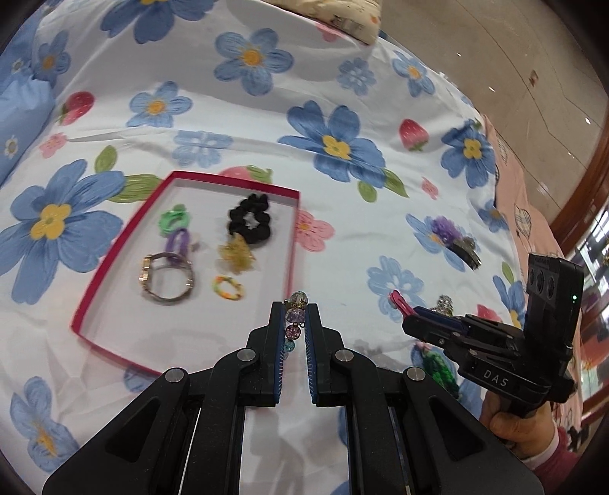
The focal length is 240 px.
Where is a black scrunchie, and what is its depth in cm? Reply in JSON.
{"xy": [254, 205], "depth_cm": 31.2}
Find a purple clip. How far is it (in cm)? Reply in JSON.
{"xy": [185, 239], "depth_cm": 26.3}
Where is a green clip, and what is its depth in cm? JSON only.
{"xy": [174, 219], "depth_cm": 28.8}
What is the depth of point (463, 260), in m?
0.410
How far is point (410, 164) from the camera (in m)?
0.603
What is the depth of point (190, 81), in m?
0.375
